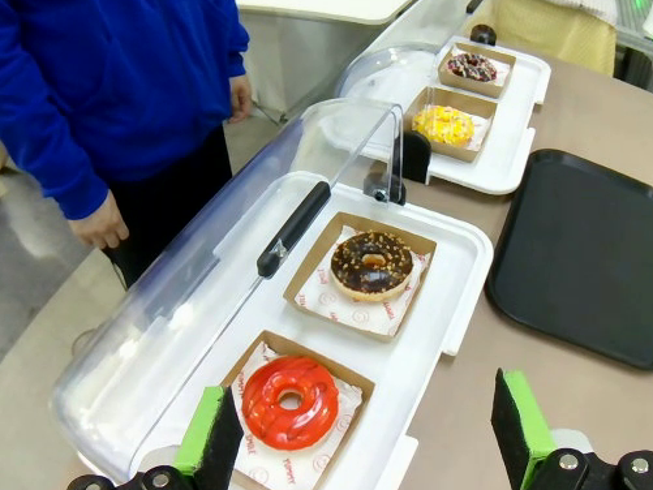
Q1. what's the gap in depth from pixel (125, 416) to pixel (385, 68)
Measure in centimeters.
A1. 37.2 centimeters

Q2. If I drew a straight line from pixel (219, 244) to pixel (359, 65), how long would it be? Measure in centimeters.
A2. 43.0 centimeters

Q3. Find the distance between pixel (219, 244) and the camera. Measure in centimeters.
A3. 35.7 centimeters

Q4. How far does pixel (481, 345) lie from the point of view of this shot? Measure in centimeters.
A4. 48.7 centimeters

Q5. Estimate the real-world distance between pixel (529, 338) and pixel (385, 68). Measure in centimeters.
A5. 42.4 centimeters

Q6. Estimate the extra distance from the camera to pixel (359, 65) compared with pixel (218, 475). Measure in centimeters.
A6. 55.8 centimeters

Q7. How far back from the lens is pixel (529, 338)? Measure in centimeters.
A7. 48.9 centimeters

Q8. Measure how far pixel (481, 345) and pixel (218, 475) are from each other. Measure in centimeters.
A8. 42.8 centimeters

